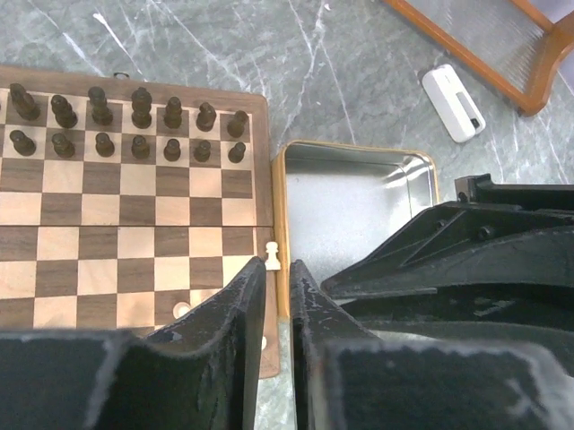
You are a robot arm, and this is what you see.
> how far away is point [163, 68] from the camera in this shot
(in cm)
Depth: 41.4 centimetres.
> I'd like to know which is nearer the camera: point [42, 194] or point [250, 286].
Point [250, 286] sits closer.
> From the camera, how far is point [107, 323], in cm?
Estimated at 32.6 centimetres.
